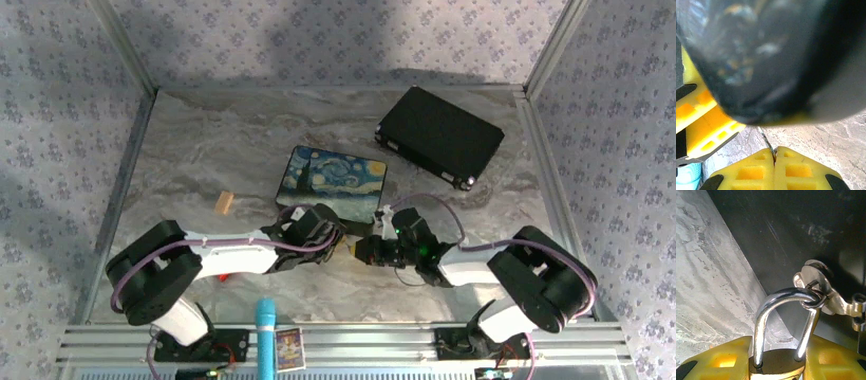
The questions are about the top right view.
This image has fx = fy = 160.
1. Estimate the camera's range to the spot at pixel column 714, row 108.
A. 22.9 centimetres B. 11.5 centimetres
B
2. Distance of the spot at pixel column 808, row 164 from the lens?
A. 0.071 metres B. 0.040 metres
A
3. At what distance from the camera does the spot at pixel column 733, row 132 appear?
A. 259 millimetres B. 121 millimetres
B
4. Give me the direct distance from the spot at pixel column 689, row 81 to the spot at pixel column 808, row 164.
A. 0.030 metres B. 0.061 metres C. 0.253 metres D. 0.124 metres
B
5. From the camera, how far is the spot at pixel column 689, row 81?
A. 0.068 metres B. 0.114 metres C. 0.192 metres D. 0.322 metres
A
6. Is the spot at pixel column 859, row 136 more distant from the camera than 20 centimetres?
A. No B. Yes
A
